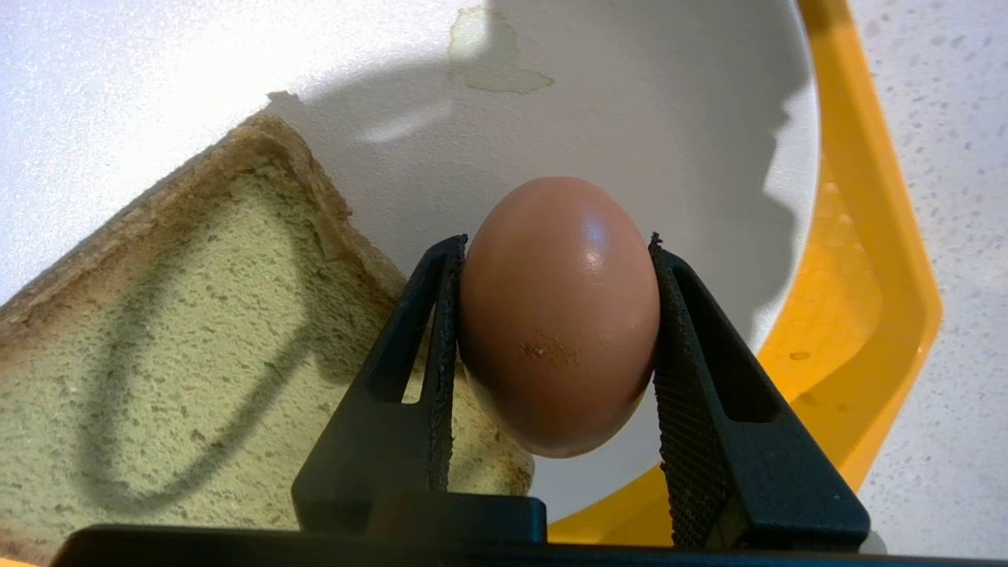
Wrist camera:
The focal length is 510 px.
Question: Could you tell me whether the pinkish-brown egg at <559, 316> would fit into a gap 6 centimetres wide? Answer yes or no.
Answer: yes

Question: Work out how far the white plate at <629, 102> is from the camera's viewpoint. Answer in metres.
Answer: approx. 0.113 metres

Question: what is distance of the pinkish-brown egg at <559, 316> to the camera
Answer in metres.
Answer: approx. 0.090 metres

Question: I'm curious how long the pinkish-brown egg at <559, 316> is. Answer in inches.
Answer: approx. 2.2 inches

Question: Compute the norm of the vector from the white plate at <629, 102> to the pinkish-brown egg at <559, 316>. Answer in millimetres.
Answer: approx. 54 millimetres

